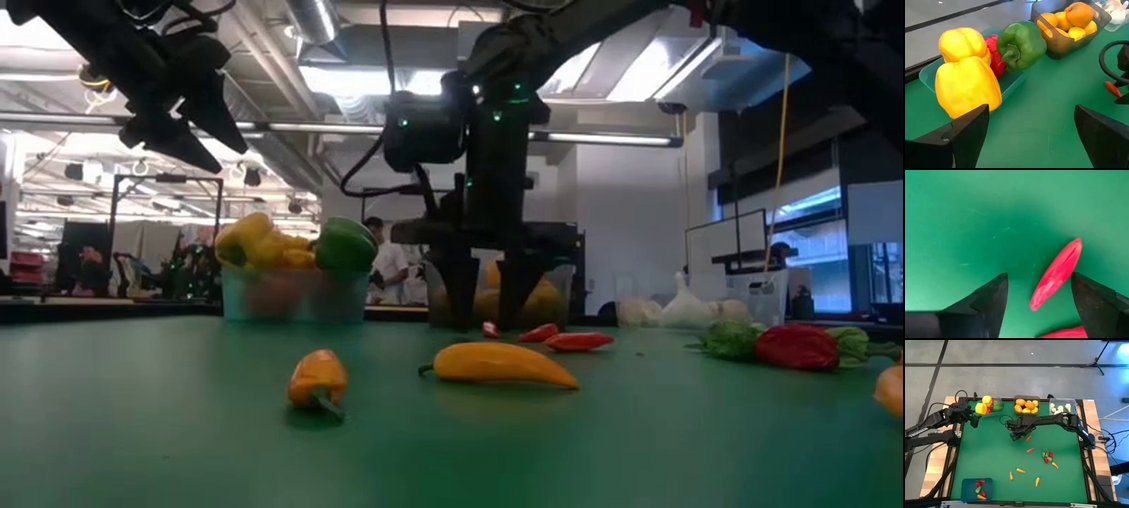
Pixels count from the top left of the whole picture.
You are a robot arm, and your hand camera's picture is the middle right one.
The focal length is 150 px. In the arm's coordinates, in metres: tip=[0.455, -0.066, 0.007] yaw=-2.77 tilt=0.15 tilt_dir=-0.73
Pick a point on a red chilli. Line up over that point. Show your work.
Red chilli: pixel (1057, 273)
Where the gripper would land: (1040, 276)
Offset right in the image ≈ 0.012 m
Offset up in the image ≈ 0.004 m
Image right, in the arm's axes = (cos(yaw), sin(yaw)) = (cos(-2.77), sin(-2.77)) = (-0.932, -0.363)
Image up, in the arm's axes = (-sin(yaw), cos(yaw)) = (0.363, -0.932)
Move = offset right × image right + offset up × image up = 0.012 × (-0.932, -0.363) + 0.004 × (0.363, -0.932) = (-0.010, -0.008) m
Goal = tip + move = (0.455, -0.066) + (-0.010, -0.008) = (0.445, -0.074) m
Distance to move = √((-0.010)² + (-0.008)²) = 0.013 m
Lined up already (within 0.02 m)? 0.013 < 0.02, so yes
